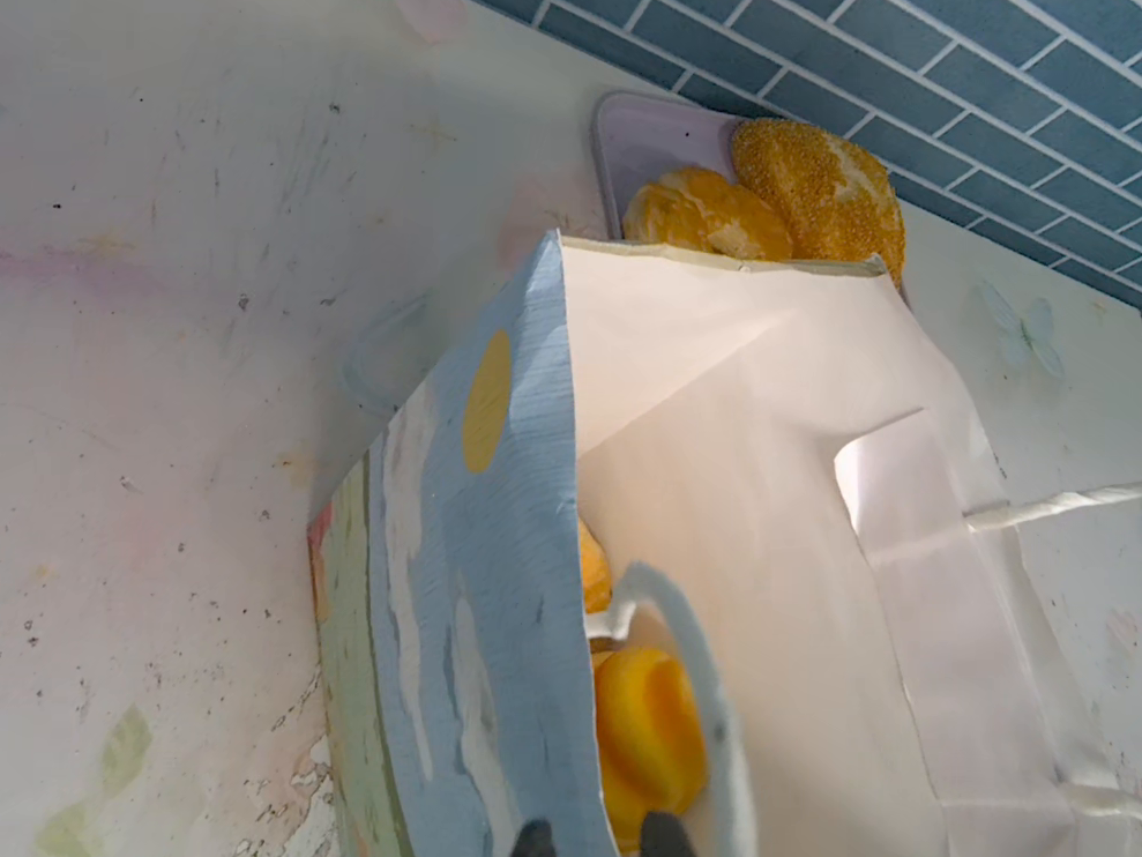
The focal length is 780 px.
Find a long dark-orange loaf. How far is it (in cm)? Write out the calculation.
Position in the image: (828, 188)
Edges: (737, 173), (900, 218)
Span in pixels = √((900 - 737)² + (218 - 173)²) = 169 px
Physical span ≈ 12.3 cm
Depth = focal length · physical span / span in pixels = 780 · 12.3 / 169 = 56.8 cm
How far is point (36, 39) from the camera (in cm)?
39.2
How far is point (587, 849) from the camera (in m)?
0.115
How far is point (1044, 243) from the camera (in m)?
0.779
